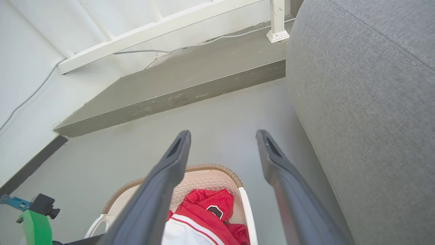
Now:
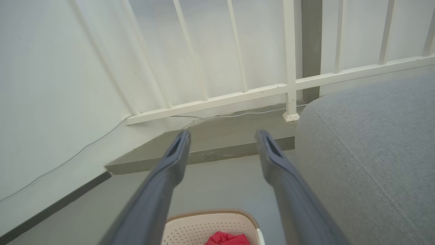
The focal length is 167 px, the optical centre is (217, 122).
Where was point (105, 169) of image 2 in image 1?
[56, 133]
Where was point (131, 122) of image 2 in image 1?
[66, 69]
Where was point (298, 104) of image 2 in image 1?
[286, 19]
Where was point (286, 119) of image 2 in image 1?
[272, 40]
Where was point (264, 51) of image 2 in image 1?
out of view
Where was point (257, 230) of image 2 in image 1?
[240, 188]
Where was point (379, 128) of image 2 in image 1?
out of view
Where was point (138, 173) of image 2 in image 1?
[97, 131]
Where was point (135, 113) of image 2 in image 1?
[67, 55]
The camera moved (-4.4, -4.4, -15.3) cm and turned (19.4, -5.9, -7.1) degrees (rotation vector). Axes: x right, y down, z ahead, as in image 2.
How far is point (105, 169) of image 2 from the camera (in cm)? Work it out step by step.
In image 1: (56, 133)
Lens distortion: too large to triangulate
Depth by eye ~ 87.6 cm
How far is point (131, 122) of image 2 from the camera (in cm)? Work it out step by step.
In image 1: (66, 69)
Lens distortion: too large to triangulate
Depth by eye ~ 86.9 cm
